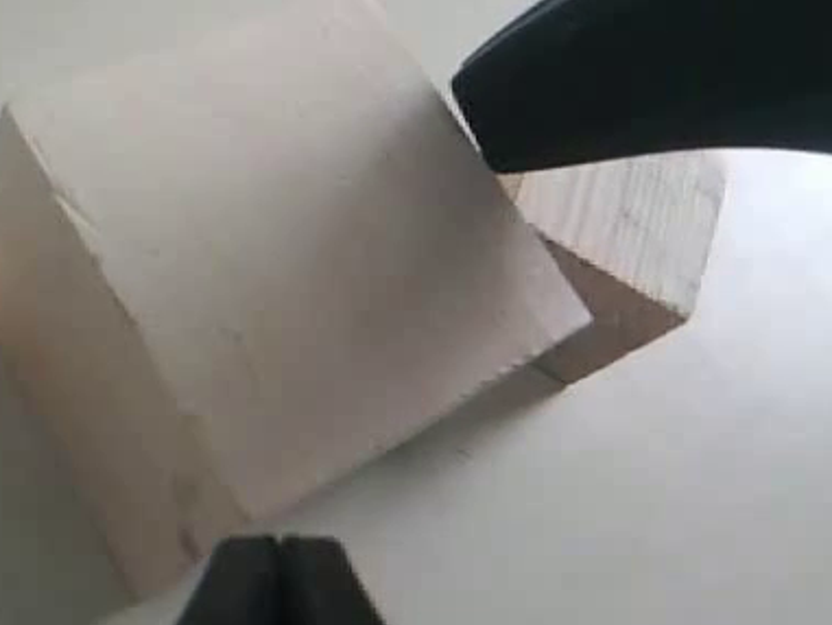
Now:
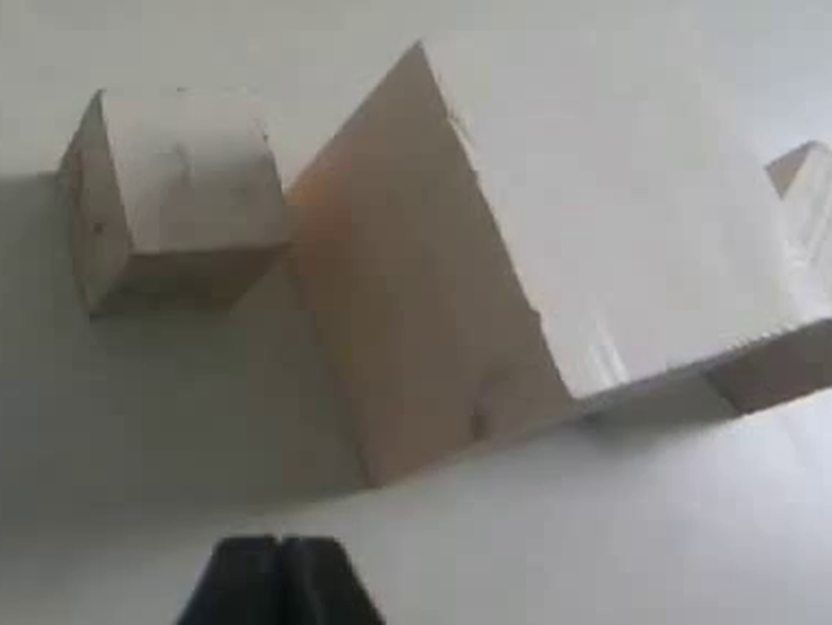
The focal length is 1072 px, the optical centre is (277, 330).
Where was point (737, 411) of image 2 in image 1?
[560, 385]
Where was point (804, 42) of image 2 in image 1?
out of view
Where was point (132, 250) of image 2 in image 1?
out of view
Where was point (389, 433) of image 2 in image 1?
[129, 549]
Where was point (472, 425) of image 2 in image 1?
[182, 541]
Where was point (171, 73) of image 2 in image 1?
out of view
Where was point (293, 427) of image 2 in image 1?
[25, 562]
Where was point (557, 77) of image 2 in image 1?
[188, 108]
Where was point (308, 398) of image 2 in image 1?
[39, 522]
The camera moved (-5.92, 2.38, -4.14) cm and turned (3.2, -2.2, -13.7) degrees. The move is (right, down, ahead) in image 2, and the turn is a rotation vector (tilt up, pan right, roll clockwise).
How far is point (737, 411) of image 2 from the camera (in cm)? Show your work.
In image 1: (560, 385)
Lens distortion: small
With the camera's turn undone = (560, 385) rotated by (-3.2, 2.2, 13.7) degrees = (577, 517)
Parallax in x = 577 − 737 = -160 px
Pixels from centre = 577 − 277 = 300 px
Depth = (focal length × move right − pixels from centre × move ahead) / parallax = (1072 × (-5.92) − 300 × (-4.14)) / (-160) = (-6346.24 − (-1242)) / (-160) = -5104.24 / (-160) = 31.9 cm
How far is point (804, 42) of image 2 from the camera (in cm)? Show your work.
In image 1: out of view, so can't triangulate
Estimated depth ≈ 39.7 cm
